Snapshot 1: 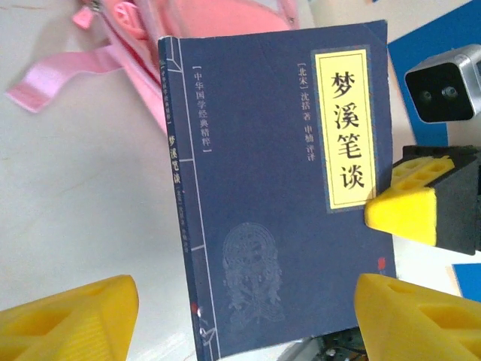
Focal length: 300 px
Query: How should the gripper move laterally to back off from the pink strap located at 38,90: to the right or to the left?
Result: right
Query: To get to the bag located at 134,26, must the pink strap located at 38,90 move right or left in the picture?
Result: right
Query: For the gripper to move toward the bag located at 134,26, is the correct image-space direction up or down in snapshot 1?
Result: up
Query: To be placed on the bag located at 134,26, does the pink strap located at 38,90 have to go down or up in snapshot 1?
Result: up
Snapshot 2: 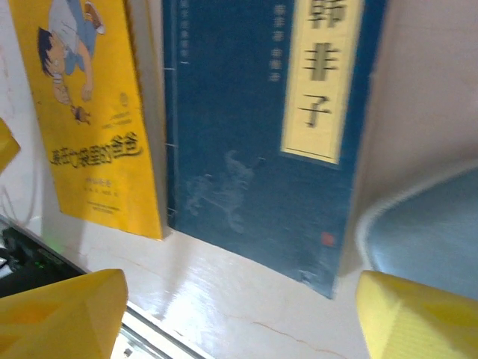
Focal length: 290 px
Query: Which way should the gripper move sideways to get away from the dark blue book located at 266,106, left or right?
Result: left
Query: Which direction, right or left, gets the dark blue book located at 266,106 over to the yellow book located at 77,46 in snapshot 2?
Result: left
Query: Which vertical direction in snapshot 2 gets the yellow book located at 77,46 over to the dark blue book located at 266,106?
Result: down
